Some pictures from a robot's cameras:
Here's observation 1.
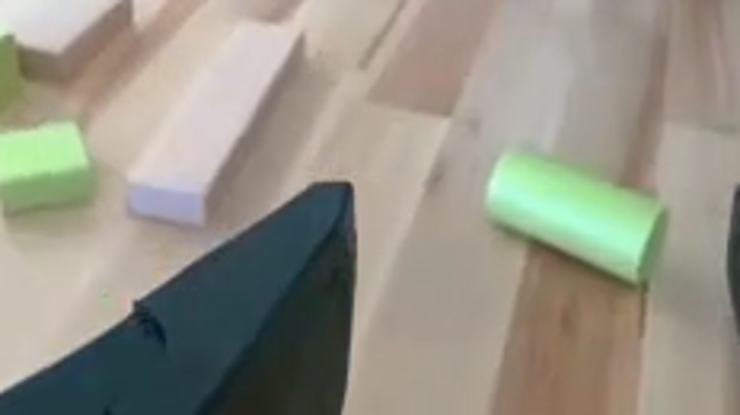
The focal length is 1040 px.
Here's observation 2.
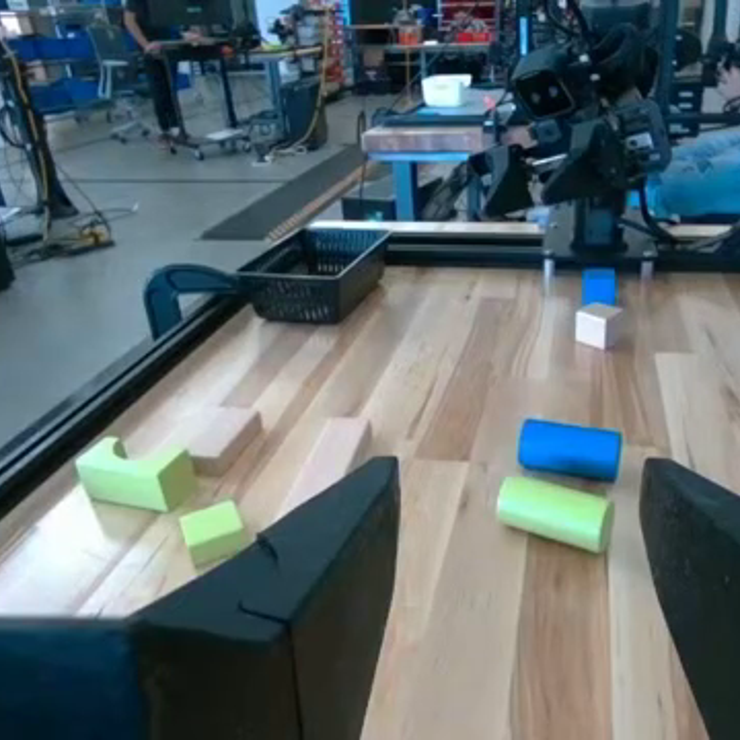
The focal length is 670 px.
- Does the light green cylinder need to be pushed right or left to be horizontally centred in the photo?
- Left
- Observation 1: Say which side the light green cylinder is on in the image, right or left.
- Right
